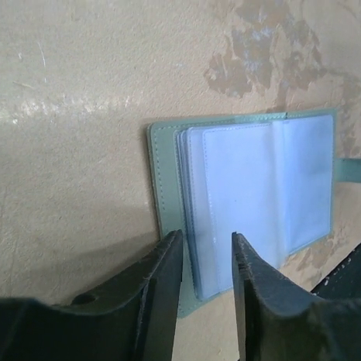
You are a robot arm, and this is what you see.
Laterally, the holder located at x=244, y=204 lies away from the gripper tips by 2.2cm right.
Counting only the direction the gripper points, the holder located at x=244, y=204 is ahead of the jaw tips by 3.1cm.
